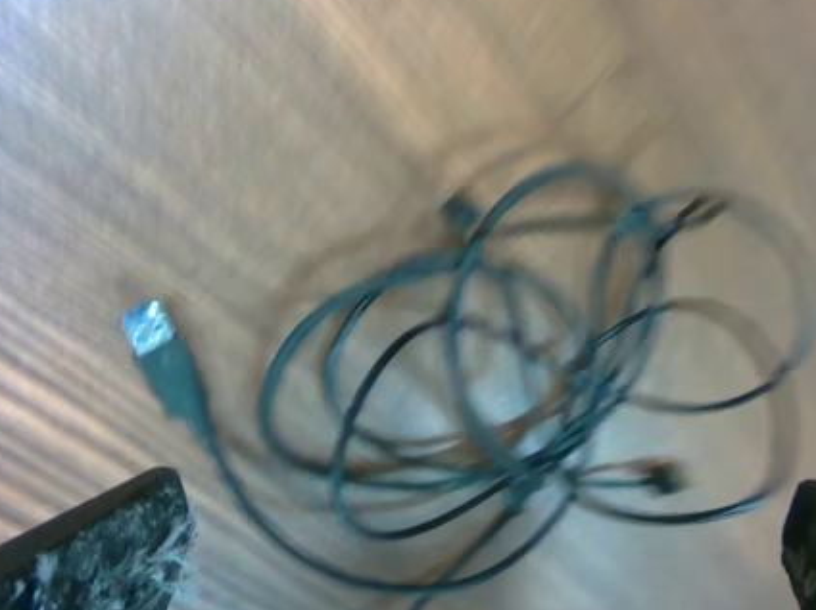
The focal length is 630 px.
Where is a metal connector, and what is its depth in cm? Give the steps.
Location: (150, 330)
Opposite edges: (127, 337), (168, 316)
Size in pixels = sqrt((168 - 127)^2 + (337 - 316)^2) = 46 px
Physical size: about 1.4 cm
Depth = focal length * physical size / size in pixels = 630 * 1.4 / 46 = 19.2 cm
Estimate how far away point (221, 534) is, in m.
0.223
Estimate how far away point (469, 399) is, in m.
0.262
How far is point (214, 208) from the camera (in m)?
0.198
